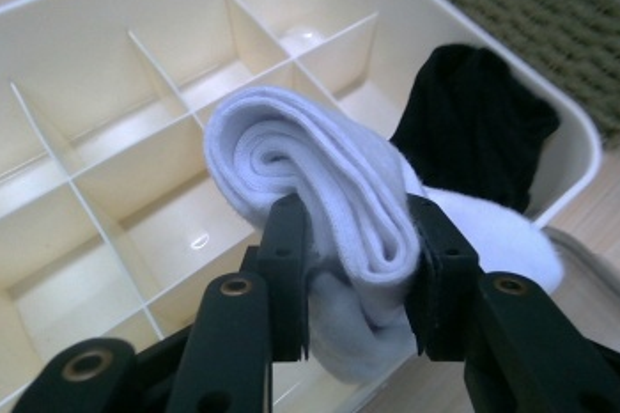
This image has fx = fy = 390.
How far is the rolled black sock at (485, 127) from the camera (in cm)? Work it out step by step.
Actual size ≈ 5.5 cm
Edges: (409, 98), (540, 148)
Size in pixels = √((540 - 409)² + (148 - 98)²) = 140 px
Distance from the camera = focal length · actual size / size in pixels = 390 · 5.5 / 140 = 15.3 cm
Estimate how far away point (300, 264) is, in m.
0.074
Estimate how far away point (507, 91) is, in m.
0.156
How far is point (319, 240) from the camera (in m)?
0.095
